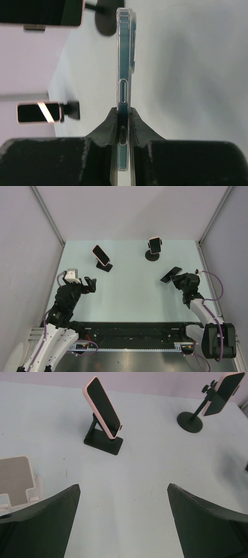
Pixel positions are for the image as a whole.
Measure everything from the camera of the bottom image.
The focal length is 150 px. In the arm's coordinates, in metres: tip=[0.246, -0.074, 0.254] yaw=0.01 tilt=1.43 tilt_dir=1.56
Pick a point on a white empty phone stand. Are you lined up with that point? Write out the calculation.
White empty phone stand: at (15, 478)
Where the gripper would land, going straight down: (104, 527)
Error right in the image ≈ -0.176 m
Error up in the image ≈ 0.063 m
Image right, in the arm's axes = (cos(yaw), sin(yaw)) = (cos(0.01), sin(0.01)) = (1.000, 0.010)
Image up, in the arm's axes = (-sin(yaw), cos(yaw)) = (-0.010, 1.000)
Move = error right · image right + error up · image up = -0.176 · (1.000, 0.010) + 0.063 · (-0.010, 1.000) = (-0.177, 0.061) m
New position = tip + move = (0.246, -0.074) + (-0.177, 0.061) = (0.069, -0.013) m
Distance to move = √((-0.177)² + 0.061²) = 0.187 m
Lined up (within 0.02 m)? 0.187 ≥ 0.02, so no
